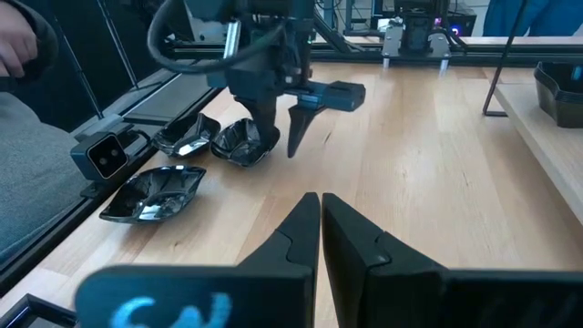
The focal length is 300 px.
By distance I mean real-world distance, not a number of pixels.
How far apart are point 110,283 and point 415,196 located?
32.4cm

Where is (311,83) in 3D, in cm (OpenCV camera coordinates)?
(2.4, -8.8, 33.0)

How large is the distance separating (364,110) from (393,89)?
0.091m

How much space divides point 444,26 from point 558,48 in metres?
0.214

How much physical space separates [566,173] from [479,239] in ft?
0.306

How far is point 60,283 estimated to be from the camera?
26.4cm

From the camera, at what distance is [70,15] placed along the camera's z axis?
2.058 meters

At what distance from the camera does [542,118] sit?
1.066ft

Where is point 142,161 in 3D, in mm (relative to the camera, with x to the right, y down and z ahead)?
(-199, -1, 399)

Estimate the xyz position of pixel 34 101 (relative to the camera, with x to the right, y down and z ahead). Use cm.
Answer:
(-162.8, -38.6, 186.5)

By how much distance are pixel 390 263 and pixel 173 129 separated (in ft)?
1.307

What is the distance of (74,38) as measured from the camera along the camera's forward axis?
6.895ft

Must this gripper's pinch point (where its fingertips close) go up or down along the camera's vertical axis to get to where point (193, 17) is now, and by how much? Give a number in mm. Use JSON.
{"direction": "up", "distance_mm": 151}

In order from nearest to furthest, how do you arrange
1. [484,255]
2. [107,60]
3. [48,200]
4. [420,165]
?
[484,255] < [420,165] < [48,200] < [107,60]

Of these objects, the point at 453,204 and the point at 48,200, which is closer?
the point at 453,204

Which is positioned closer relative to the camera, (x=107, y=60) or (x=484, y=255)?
(x=484, y=255)

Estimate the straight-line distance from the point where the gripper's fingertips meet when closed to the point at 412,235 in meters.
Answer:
0.207

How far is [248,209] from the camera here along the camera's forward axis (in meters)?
0.320

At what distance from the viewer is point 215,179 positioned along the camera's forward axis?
1.192ft

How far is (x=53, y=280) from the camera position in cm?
26.7

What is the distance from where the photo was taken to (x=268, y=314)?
0.114 ft

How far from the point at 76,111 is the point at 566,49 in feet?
8.652

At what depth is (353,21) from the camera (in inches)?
123.26

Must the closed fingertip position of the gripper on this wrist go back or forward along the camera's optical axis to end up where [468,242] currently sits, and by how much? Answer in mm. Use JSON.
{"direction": "forward", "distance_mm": 159}

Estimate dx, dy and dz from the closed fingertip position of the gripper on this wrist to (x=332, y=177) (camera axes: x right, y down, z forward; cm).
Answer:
(4.0, -0.1, 24.1)

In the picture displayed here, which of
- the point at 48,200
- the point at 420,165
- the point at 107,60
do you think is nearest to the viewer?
the point at 420,165

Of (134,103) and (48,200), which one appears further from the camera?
(134,103)
